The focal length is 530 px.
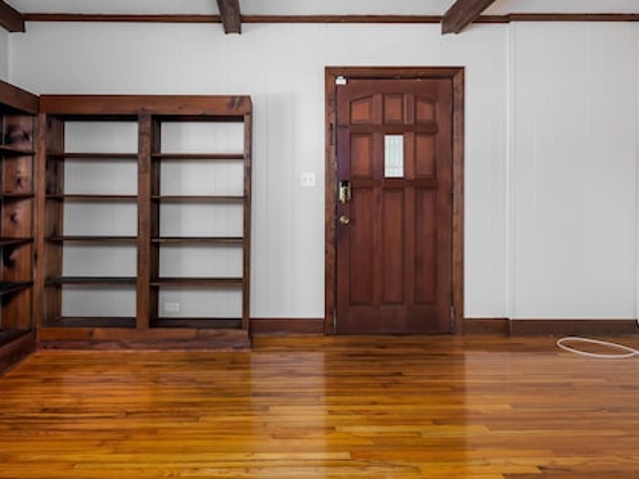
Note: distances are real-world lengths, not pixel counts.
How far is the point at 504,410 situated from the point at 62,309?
3382 mm

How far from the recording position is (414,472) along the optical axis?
2214 mm

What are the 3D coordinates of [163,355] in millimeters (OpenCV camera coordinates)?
(-1136, 838, 3823)

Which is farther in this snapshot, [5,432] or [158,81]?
[158,81]

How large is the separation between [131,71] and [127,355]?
89.9 inches

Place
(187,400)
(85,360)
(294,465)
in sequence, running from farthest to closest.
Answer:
(85,360) > (187,400) > (294,465)

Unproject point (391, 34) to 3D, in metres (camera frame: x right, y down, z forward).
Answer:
(0.59, -1.71, 4.41)

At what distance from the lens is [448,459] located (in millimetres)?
2330

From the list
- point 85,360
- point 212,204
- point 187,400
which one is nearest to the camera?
point 187,400

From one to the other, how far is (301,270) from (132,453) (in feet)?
7.77

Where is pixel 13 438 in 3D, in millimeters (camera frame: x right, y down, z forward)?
(-1409, 913, 2393)

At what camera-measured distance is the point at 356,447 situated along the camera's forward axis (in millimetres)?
2412

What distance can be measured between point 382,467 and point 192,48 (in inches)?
137

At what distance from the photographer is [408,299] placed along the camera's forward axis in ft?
15.0

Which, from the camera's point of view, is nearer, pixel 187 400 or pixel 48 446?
pixel 48 446

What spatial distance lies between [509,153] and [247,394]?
293cm

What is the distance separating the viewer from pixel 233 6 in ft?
12.1

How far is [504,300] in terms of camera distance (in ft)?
15.1

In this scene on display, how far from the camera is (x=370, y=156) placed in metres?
4.46

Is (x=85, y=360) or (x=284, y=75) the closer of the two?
(x=85, y=360)

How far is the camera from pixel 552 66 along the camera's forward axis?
449 centimetres

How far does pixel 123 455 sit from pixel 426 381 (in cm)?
185

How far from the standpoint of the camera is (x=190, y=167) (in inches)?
169
